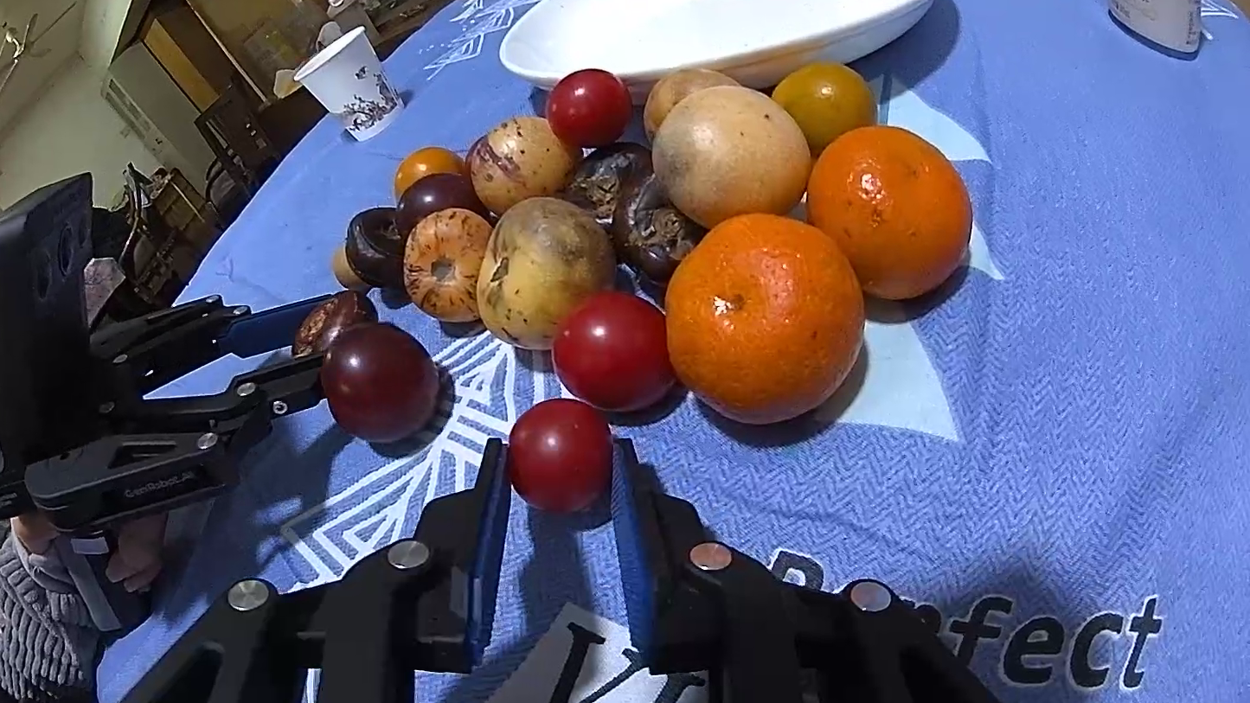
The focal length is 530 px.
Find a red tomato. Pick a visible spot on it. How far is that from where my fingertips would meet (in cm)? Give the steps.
Where the fingertips would meet: at (566, 467), depth ~ 12.9 cm
Red tomato: at (612, 341), depth ~ 12.8 cm
Forward = object depth - fingertip depth = 12.8 - 12.9 = -0.1 cm
Right of the fingertips ~ 1.1 cm
Down from the fingertips ~ -3.1 cm
Straight-line distance = sqrt(forward**2 + right**2 + down**2) = sqrt((-0.1)**2 + 1.1**2 + (-3.1)**2) = 3.3 cm
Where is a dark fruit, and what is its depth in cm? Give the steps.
Pixel: (377, 377)
Edges: (359, 325), (402, 437)
Apparent size = sqrt((402 - 359)**2 + (437 - 325)**2) = 120 px
Real size ~ 3.9 cm
Distance = focal length * real size / apparent size = 530 * 3.9 / 120 = 17.2 cm
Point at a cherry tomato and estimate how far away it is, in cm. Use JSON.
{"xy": [589, 111], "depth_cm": 17.4}
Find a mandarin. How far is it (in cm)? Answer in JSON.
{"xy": [762, 306], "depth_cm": 9.9}
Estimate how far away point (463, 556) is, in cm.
7.8
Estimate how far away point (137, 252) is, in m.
2.589
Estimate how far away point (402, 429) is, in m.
0.167
